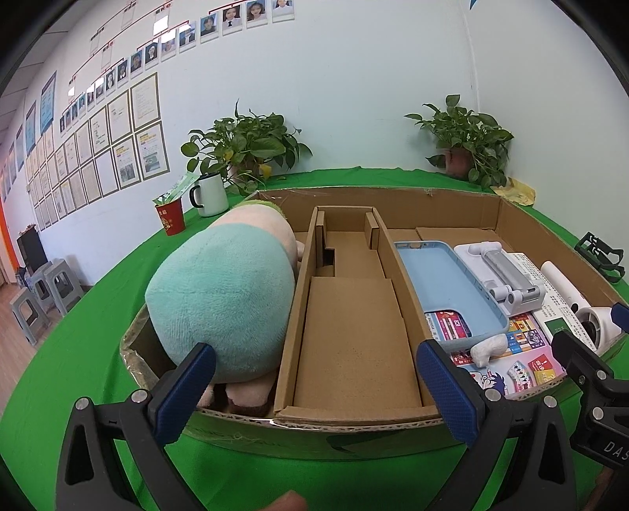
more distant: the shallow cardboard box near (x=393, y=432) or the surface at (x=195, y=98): The surface at (x=195, y=98)
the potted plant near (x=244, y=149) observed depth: 64.7cm
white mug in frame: Yes
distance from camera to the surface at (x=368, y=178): 74.2cm
